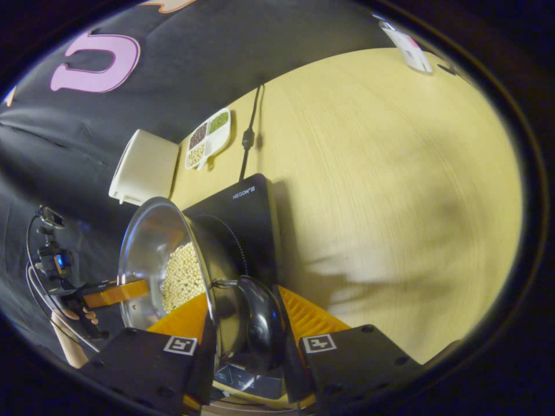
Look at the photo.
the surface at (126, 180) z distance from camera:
34 centimetres
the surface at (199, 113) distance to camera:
44 centimetres
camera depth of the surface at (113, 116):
31 centimetres
